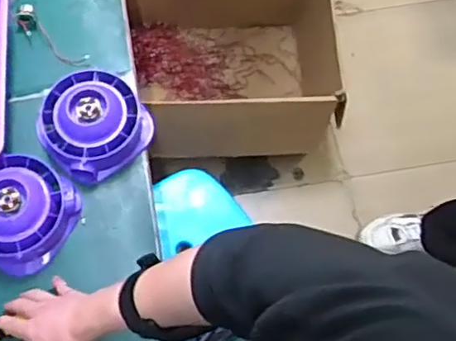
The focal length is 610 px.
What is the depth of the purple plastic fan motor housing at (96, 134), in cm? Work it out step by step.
Edge pixels: (61, 78), (125, 167)
Real size ~ 14.4 cm
Apparent size = sqrt((125 - 61)**2 + (167 - 78)**2) = 110 px
Depth = focal length * real size / apparent size = 610 * 14.4 / 110 = 79.9 cm
